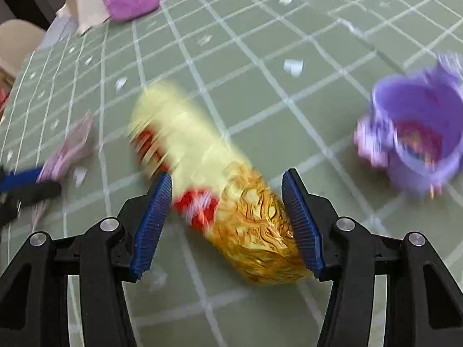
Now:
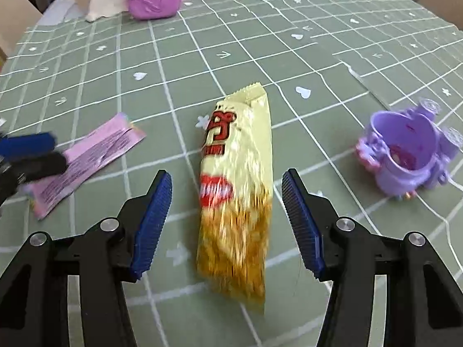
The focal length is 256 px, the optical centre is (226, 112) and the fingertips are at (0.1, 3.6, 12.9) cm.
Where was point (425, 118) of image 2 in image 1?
[448, 83]
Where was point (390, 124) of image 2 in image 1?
[401, 97]
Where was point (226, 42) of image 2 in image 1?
[208, 24]
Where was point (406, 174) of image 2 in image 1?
[422, 168]
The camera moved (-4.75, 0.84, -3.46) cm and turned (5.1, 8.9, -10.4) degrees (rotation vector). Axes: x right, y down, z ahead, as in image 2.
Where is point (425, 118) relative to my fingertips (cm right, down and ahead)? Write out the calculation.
Same point in image 1: (448, 83)
Lens distortion: too large to triangulate
Depth ≈ 14.5 cm
Right of the camera ≈ 14.5 cm
Down from the camera ≈ 0.4 cm
From the fingertips = (right, down, depth) - fingertips = (14.5, 0.4, 14.5) - (0.1, 3.6, 12.9) = (14.4, -3.2, 1.6) cm
Between the fingers? no
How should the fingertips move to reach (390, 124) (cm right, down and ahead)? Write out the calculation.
Same point in image 1: (401, 97)
Lens distortion: too large to triangulate
Depth ≈ 17.0 cm
Right of the camera ≈ 12.8 cm
Down from the camera ≈ 0.9 cm
From the fingertips = (right, down, depth) - fingertips = (12.8, 0.9, 17.0) - (0.1, 3.6, 12.9) = (12.7, -2.7, 4.1) cm
Between the fingers? no
